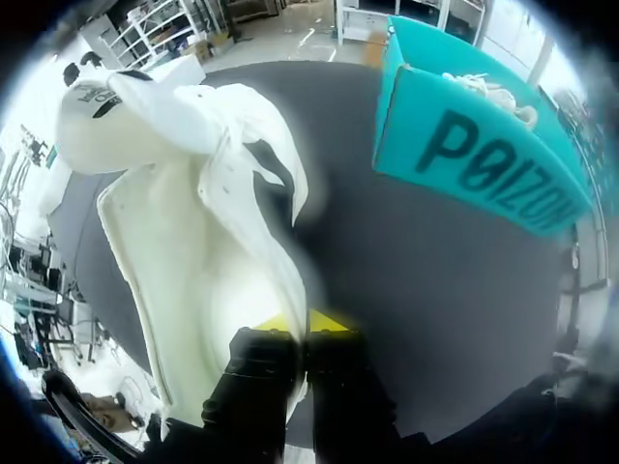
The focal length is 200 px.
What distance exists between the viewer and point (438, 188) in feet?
0.737

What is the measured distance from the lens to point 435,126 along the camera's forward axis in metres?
0.143

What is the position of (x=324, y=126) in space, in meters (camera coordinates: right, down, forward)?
(0.033, -0.168, 0.283)

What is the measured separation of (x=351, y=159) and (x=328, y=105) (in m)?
0.124

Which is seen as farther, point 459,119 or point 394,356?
point 394,356

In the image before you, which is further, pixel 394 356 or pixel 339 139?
pixel 339 139

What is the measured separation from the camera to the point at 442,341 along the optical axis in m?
0.179

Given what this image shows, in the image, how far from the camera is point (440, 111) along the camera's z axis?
12.5 cm

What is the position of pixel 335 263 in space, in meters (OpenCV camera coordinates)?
(0.036, 0.032, 0.225)

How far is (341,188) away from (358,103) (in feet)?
0.587

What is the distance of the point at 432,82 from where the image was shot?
0.103 m

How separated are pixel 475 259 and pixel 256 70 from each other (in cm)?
58.1

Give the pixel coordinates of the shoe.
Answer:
(194, 243)

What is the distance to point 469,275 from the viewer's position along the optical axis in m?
0.195

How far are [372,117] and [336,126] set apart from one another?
0.067 metres

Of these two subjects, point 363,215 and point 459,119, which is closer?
point 459,119

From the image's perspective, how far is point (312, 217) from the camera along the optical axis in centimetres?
24.3

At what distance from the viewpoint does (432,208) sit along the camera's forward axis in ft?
0.744
